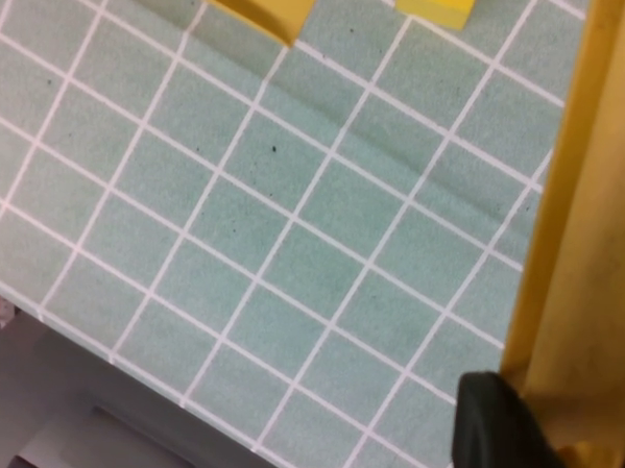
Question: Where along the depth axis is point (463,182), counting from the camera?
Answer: Close to 0.325 metres.

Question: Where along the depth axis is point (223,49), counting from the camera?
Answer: Close to 0.335 metres.

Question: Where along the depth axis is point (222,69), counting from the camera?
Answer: Close to 0.336 metres.

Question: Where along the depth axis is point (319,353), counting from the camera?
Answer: Close to 0.342 metres.

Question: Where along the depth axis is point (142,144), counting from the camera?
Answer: Close to 0.345 metres.

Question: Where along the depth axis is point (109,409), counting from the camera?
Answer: Close to 0.555 metres.

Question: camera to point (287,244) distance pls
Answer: Its depth is about 0.340 metres.

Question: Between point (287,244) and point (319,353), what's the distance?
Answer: Looks like 0.063 metres.

